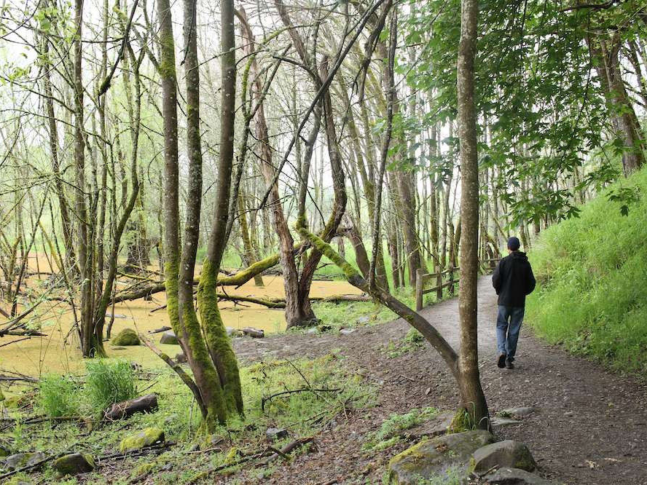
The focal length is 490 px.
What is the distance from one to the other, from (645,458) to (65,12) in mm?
6669

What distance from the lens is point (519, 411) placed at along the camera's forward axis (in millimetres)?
5006

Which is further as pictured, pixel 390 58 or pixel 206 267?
pixel 206 267

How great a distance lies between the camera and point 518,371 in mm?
6419

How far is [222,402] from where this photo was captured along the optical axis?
5.81 m

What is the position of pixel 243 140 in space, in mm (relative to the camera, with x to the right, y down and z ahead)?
(-908, -1166, 5629)

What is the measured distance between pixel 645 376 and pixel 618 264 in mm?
3223

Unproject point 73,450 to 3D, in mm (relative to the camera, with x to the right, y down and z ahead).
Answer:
(-2807, 2340, 5576)

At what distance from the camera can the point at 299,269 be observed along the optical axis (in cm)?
2093

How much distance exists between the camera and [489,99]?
233 inches

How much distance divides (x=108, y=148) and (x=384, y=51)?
23.6 feet

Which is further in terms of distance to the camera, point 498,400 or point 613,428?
point 498,400

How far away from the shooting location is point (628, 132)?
10761mm

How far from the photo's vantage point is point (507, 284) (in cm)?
663

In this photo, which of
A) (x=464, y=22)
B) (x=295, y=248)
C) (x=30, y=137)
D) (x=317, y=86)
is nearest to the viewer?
(x=464, y=22)

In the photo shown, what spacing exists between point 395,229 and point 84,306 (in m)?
10.8

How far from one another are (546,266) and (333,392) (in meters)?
6.22

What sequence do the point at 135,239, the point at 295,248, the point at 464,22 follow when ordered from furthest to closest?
the point at 135,239 → the point at 295,248 → the point at 464,22

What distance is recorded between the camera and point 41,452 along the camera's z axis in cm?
544

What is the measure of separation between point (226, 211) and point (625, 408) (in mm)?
4758

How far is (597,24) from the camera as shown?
618cm

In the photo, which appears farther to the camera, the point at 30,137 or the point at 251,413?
the point at 30,137

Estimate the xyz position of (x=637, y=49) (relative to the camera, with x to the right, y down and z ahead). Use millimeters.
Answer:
(8007, -4938, 12522)
